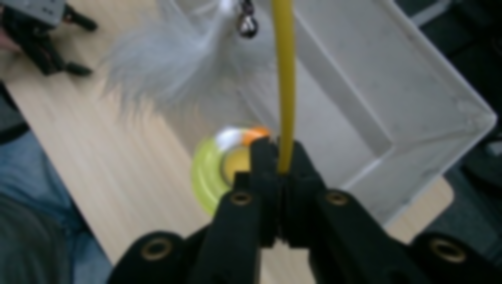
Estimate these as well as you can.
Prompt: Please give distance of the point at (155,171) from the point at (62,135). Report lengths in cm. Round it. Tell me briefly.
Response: I get 17 cm.

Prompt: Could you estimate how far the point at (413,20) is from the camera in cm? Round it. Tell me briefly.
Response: Depth: 137 cm.

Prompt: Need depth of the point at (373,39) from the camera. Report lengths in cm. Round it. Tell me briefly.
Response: Estimated at 44 cm.

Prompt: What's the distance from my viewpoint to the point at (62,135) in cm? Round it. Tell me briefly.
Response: 45 cm, roughly.

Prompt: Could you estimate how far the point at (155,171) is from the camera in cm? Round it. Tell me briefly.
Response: Around 46 cm.

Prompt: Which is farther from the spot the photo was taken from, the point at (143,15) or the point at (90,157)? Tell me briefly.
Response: The point at (143,15) is the more distant one.

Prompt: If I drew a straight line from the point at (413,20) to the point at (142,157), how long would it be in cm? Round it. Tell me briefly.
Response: approx 157 cm

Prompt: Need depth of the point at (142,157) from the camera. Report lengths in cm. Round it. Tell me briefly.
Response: The point at (142,157) sits about 46 cm away.

